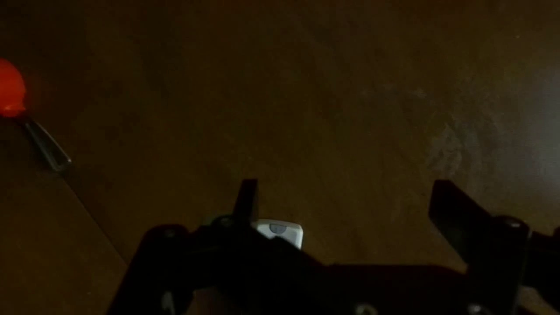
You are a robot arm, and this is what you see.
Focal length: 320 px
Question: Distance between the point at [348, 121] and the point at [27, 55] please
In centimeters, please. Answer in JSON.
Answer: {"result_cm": 30.2}

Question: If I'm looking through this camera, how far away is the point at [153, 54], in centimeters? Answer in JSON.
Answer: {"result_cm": 29.4}

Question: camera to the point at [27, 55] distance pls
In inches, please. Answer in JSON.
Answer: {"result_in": 11.5}

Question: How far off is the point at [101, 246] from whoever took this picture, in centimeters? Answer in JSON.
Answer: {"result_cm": 32.9}

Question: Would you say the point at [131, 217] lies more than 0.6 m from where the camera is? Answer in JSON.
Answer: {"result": false}

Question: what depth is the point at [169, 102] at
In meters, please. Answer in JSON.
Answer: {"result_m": 0.302}

